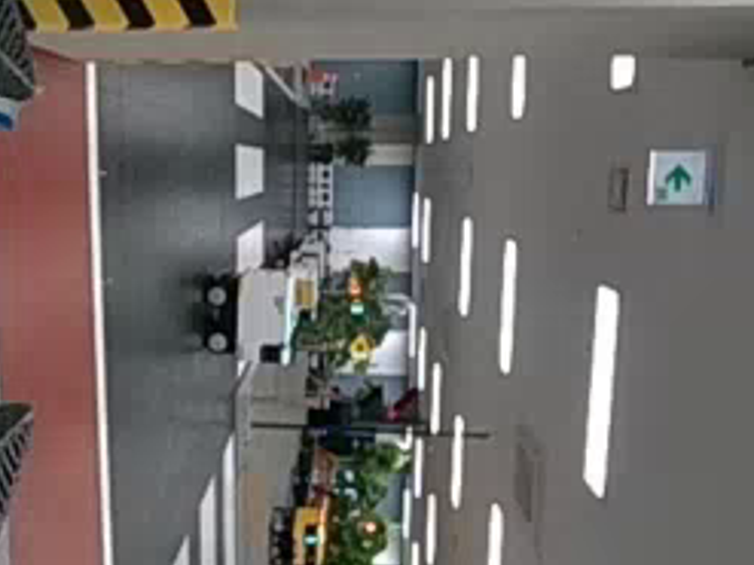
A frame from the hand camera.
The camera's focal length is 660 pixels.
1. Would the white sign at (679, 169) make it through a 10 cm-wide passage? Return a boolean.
false
